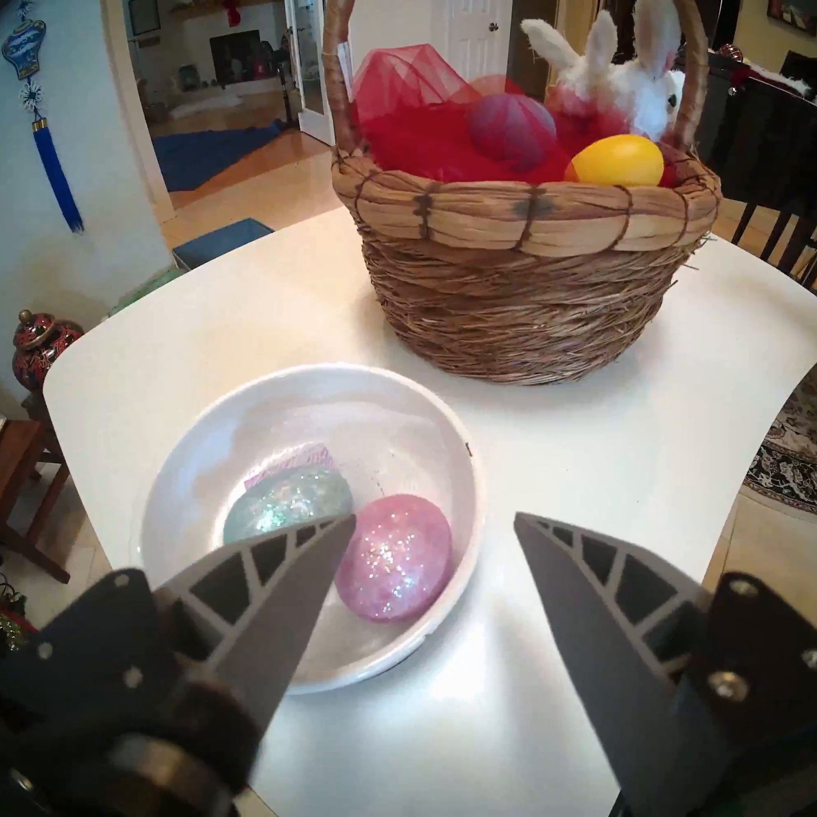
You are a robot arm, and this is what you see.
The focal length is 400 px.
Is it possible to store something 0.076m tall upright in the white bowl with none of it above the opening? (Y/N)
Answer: N
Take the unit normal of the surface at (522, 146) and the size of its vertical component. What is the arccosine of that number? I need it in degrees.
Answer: approx. 75 degrees
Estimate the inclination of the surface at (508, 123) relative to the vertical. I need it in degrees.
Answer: approx. 25 degrees
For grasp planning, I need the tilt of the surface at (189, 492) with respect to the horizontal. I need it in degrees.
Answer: approx. 77 degrees
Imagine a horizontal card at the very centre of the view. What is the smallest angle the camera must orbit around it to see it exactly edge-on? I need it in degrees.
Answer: approx. 49 degrees
